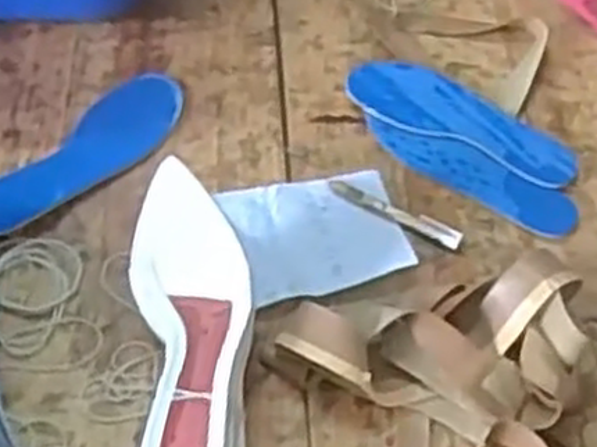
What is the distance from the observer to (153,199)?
772 mm

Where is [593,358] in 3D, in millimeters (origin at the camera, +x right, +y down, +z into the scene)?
(250, 115, 840)

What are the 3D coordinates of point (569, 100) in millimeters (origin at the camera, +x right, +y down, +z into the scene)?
(287, -129, 1023)

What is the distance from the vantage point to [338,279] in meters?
0.862

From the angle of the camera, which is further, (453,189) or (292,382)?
(453,189)

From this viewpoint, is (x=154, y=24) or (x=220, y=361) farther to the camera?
(x=154, y=24)

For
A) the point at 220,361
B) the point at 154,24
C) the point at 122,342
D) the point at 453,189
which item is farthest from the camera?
the point at 154,24

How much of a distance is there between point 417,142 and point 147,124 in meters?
0.259

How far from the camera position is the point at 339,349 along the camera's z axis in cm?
79.0

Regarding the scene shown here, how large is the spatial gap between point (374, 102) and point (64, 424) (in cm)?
41.4

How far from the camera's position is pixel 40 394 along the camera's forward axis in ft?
2.677

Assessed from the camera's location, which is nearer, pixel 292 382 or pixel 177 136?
pixel 292 382

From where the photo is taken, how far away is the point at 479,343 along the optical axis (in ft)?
2.752

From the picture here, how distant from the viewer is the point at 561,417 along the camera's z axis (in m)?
0.797

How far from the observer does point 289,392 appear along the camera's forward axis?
32.22 inches

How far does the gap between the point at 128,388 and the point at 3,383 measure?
9.5cm

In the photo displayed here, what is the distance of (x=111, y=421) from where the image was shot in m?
0.805

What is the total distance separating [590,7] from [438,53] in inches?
7.26

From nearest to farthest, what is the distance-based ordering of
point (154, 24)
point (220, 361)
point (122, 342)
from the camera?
point (220, 361), point (122, 342), point (154, 24)

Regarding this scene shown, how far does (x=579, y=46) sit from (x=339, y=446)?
540mm

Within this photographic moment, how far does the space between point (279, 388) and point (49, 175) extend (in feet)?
0.961

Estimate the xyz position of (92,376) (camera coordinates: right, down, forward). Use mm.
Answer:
(-160, 118, 826)

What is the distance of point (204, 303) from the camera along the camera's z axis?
2.553 ft
